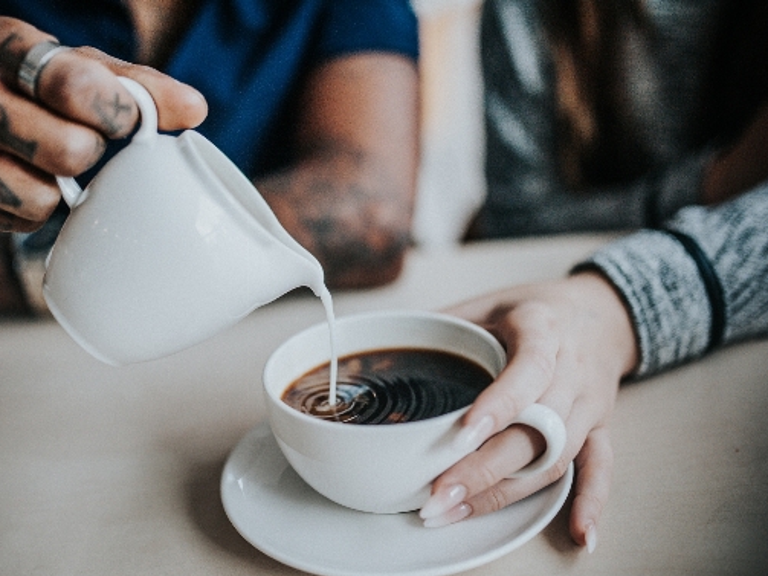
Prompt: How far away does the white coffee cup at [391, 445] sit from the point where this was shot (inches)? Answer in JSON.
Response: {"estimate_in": 13.9}

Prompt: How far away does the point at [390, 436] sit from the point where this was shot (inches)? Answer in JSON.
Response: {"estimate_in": 13.8}

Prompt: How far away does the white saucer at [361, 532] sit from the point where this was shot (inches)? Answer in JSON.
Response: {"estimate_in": 14.7}

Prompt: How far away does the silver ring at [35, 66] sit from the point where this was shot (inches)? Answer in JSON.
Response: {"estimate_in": 13.7}

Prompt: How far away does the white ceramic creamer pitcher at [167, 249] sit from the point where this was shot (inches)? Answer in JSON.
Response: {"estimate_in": 13.1}

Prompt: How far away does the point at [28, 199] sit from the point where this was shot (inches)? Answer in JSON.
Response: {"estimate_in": 14.7}

